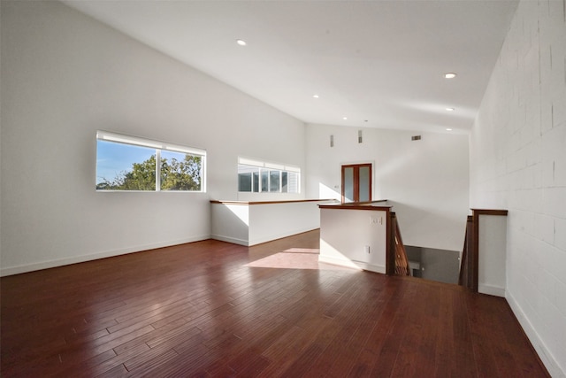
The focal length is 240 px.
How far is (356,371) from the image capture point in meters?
1.54

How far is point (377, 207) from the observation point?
3.45 meters

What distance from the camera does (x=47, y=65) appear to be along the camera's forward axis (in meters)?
3.55

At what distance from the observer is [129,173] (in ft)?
15.0

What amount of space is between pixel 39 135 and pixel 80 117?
2.01 feet

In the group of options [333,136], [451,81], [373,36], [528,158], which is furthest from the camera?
[333,136]

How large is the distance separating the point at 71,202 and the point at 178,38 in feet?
10.7

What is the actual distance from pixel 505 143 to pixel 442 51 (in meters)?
1.24

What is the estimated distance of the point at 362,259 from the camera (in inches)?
141

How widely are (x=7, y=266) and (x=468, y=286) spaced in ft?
19.4

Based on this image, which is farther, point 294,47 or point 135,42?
point 135,42

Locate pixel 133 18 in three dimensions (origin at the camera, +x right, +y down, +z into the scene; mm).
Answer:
(-2409, -2743, 3883)

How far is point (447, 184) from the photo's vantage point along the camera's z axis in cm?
696

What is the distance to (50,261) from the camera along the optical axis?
3.60m

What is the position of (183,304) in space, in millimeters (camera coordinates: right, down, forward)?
(-1024, 1192, 2486)

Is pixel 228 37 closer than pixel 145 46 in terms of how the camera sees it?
Yes

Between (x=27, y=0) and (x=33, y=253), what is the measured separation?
140 inches

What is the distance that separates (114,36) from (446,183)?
8542mm

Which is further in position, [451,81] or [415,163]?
[415,163]

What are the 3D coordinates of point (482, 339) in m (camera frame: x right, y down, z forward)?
(1.56, 1.17, 1.89)

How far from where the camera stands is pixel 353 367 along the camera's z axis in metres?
1.57

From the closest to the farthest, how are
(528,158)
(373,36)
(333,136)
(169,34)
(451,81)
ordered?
(528,158) → (373,36) → (451,81) → (169,34) → (333,136)

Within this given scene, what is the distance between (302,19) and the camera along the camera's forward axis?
2.82 m
